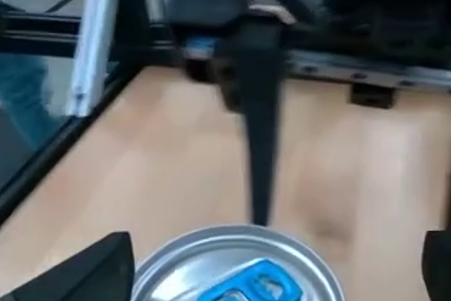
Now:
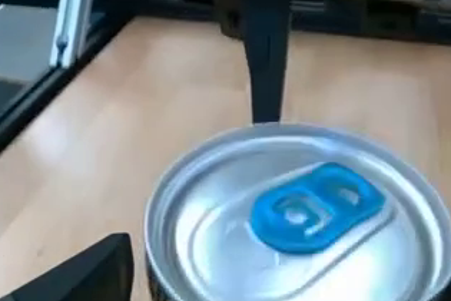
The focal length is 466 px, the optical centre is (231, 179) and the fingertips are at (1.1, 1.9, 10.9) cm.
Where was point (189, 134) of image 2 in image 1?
[197, 181]
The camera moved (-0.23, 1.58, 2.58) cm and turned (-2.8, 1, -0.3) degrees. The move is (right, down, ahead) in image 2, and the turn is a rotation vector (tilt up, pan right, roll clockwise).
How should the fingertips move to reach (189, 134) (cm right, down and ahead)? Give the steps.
Same point in image 1: (197, 181)
Lens distortion: small
With the camera's turn undone = (197, 181) rotated by (2.8, -1, 0.3) degrees = (189, 158)
Disparity in y = 158 - 134 = 24 px
Pixels from centre = 158 - 179 = -21 px
Depth = (focal length × move down - pixels from centre × move ahead) / disparity = (466 × 1.58 - (-21) × 2.58) / 24 = (736.28 - (-54.18)) / 24 = 790.46 / 24 = 32.9 cm
Right of the camera = (x - centre x) × depth / focal length = (189 - 231) × 32.9 / 466 = -3.0 cm
Down from the camera = (y - centre y) × depth / focal length = (134 - 179) × 32.9 / 466 = -3.2 cm
From the fingertips = (right, down, depth) - fingertips = (-3.0, -3.2, 32.9) - (1.1, 1.9, 10.9) = (-4.1, -5.1, 22.0) cm
Between the fingers? no
